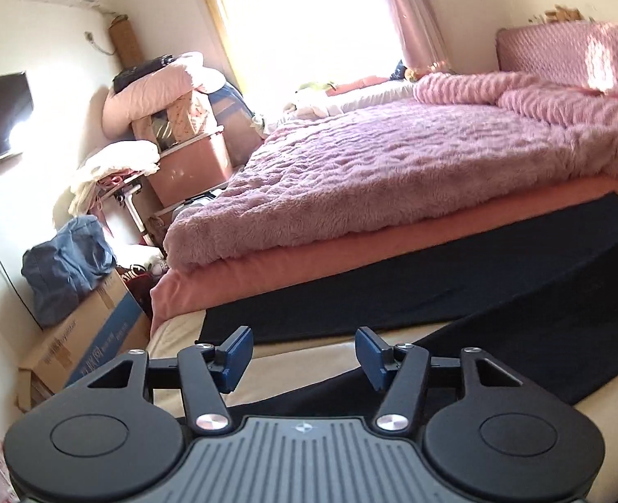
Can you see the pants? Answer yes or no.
yes
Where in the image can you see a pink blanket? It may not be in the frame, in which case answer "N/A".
(384, 178)
